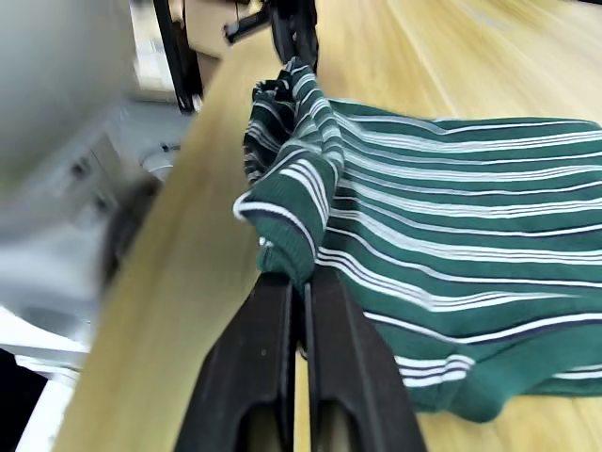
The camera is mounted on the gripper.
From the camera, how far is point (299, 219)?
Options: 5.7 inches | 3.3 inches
3.3 inches
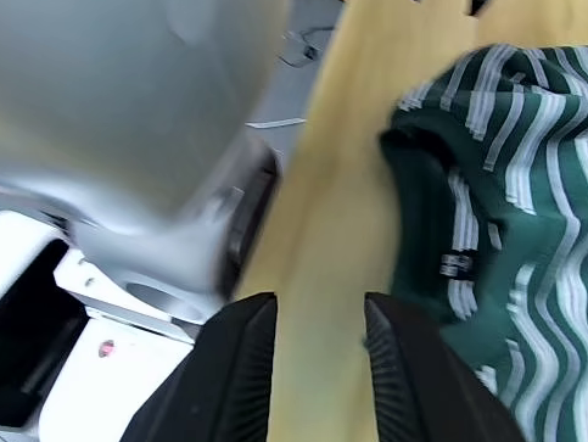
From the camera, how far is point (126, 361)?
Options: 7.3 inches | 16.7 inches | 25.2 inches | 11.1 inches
25.2 inches
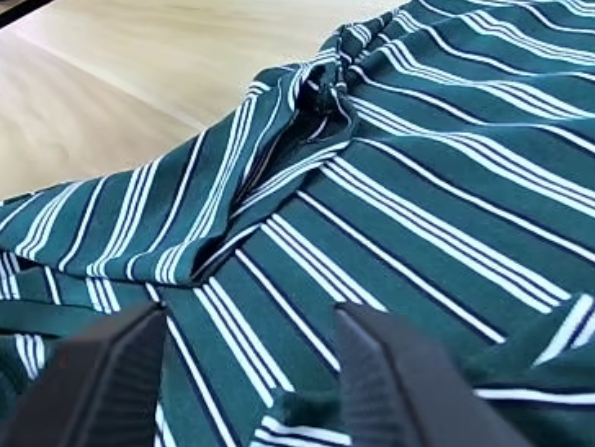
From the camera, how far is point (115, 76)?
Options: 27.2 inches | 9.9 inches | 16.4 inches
16.4 inches
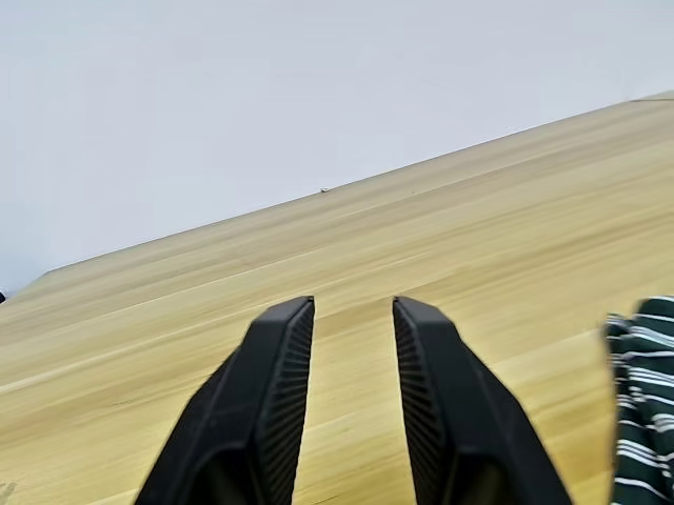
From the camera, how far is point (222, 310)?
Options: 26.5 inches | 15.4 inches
15.4 inches
